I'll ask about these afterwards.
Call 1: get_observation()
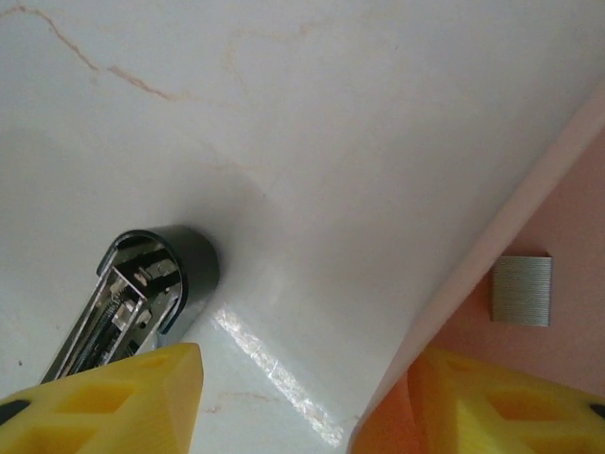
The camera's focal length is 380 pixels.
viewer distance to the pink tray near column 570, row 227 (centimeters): 8.8
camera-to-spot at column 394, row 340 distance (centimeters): 10.9
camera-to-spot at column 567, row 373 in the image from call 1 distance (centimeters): 9.5
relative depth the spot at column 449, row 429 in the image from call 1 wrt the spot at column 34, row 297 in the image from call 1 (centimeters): -8.3
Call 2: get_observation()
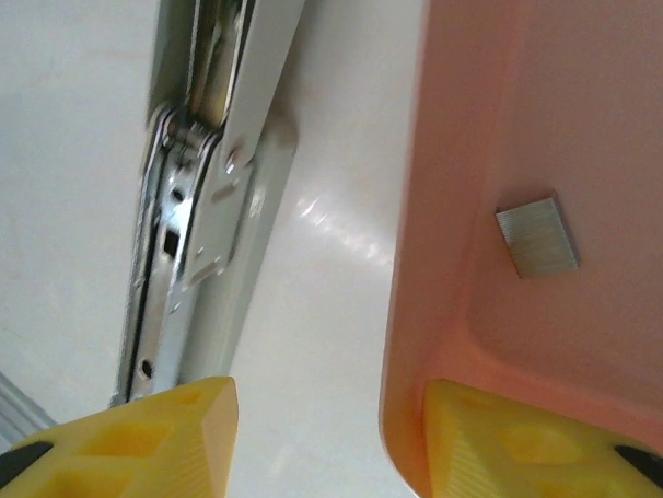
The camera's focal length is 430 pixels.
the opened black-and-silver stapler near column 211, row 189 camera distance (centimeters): 10.2
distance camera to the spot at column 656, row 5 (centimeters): 7.5
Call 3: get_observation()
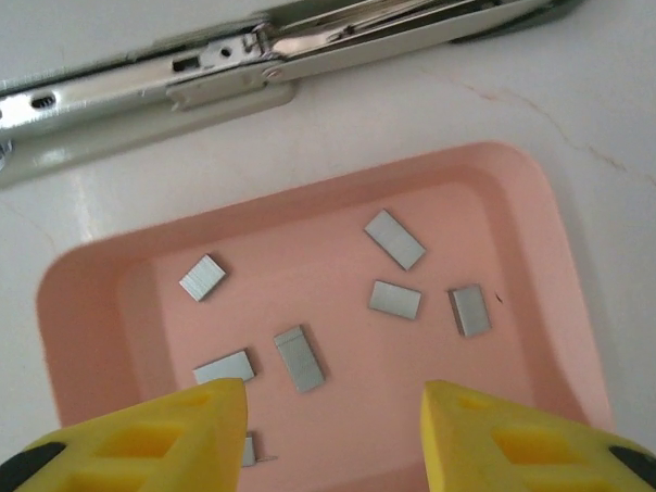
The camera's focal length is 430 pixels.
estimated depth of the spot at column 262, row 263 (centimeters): 18.5
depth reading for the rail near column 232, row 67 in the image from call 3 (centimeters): 15.8
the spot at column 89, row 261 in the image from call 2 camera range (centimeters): 18.5
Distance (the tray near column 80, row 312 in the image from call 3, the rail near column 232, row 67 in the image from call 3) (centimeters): 10.8
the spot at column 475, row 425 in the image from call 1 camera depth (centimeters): 6.0
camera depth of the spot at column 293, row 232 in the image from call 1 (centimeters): 11.3
